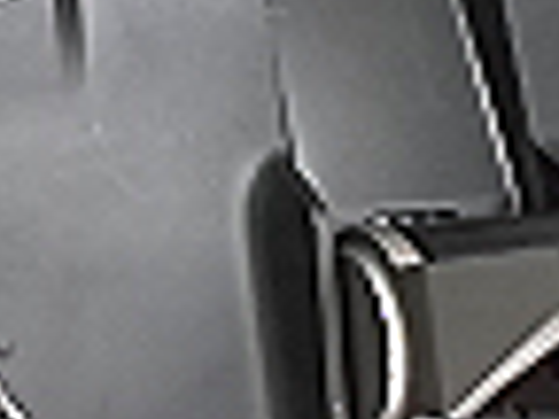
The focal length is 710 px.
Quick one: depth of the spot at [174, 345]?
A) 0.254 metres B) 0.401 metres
B
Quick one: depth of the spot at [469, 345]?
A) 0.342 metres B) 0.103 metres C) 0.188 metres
A
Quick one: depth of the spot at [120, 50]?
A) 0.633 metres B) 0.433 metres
B
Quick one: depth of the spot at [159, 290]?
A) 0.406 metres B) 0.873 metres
A
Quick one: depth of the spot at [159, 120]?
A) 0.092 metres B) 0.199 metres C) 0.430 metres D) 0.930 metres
C
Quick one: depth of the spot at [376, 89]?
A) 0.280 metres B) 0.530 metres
B
